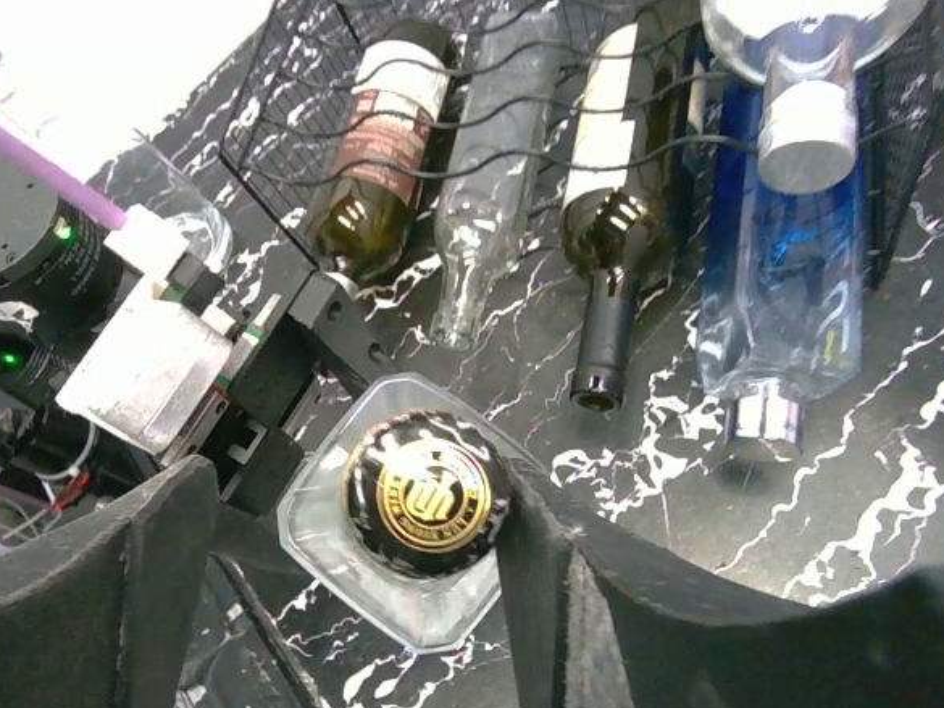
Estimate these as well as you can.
Query: Which of these is nearer to the robot's fingertips: the dark bottle near [359, 213] or the blue bottle near [776, 349]?
Result: the blue bottle
Query: Distance of the gold-and-black label near [434, 499] from the gripper fingertips in millimetres?
Result: 29 mm
